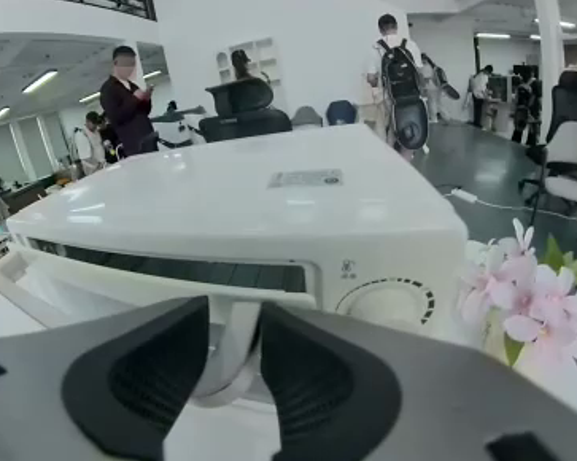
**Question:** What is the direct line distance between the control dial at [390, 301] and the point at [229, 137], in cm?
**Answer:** About 109.8 cm

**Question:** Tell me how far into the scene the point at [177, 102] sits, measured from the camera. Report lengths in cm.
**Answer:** About 355.8 cm

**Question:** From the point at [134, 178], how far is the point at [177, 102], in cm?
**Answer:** About 444.3 cm

